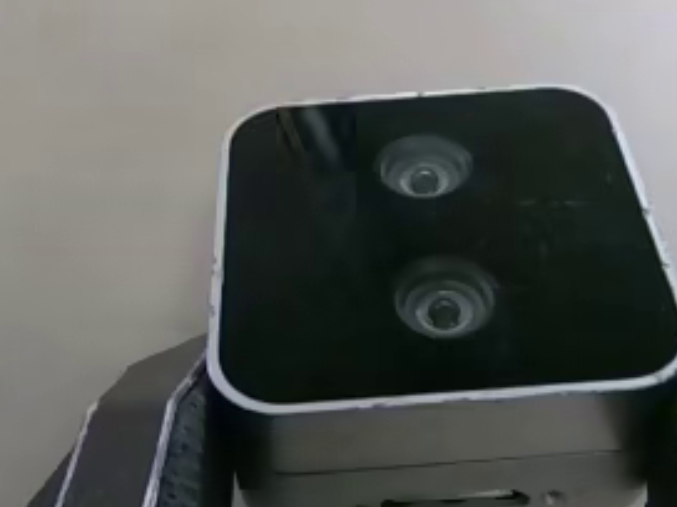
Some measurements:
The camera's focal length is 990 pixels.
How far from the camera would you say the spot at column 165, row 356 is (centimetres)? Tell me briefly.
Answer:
9.0 cm, roughly.
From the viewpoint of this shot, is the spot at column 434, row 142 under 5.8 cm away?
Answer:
No
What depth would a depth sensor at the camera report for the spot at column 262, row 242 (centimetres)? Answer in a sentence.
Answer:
That's 9.4 cm.
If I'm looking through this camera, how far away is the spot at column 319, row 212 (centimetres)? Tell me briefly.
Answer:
9.6 cm or so.
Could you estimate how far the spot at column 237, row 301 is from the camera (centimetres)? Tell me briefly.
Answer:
About 8.9 cm from the camera.
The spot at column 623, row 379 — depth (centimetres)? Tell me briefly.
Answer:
About 8.0 cm.
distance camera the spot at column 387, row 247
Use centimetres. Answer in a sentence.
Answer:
I'd estimate 9.3 cm.
